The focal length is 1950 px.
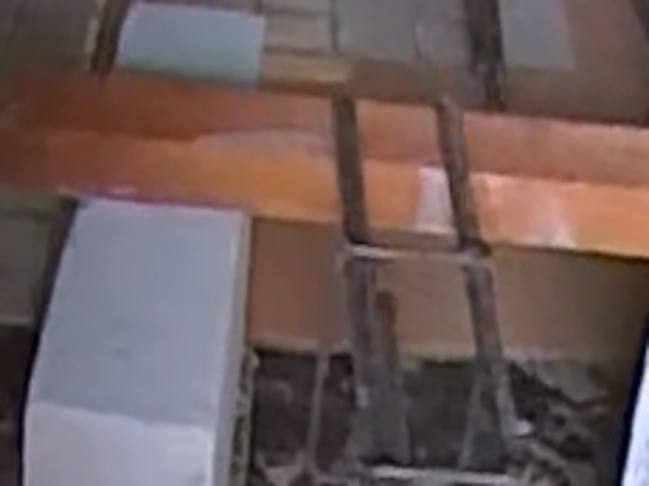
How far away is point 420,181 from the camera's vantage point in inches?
35.79

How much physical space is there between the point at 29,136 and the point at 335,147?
0.138 meters

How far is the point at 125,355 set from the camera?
0.812 m

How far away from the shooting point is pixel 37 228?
1269 mm

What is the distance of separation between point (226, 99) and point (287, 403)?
25.8cm

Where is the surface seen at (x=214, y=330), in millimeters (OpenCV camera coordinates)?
(-46, 37, 816)

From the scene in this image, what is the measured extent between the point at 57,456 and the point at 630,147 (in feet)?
1.097

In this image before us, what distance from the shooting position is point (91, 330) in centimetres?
82.0

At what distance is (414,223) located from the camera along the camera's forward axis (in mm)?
924

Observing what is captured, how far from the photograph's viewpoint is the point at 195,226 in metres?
0.899

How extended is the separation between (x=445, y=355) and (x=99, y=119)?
0.380m

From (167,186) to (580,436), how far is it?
324mm

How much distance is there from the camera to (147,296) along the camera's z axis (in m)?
0.840

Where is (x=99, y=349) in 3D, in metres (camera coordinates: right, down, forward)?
(-0.092, 0.044, 0.805)

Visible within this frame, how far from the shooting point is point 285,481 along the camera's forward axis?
42.51 inches

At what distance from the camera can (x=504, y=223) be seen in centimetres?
92.1

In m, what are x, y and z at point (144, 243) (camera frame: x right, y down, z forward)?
(-0.081, 0.000, 0.881)
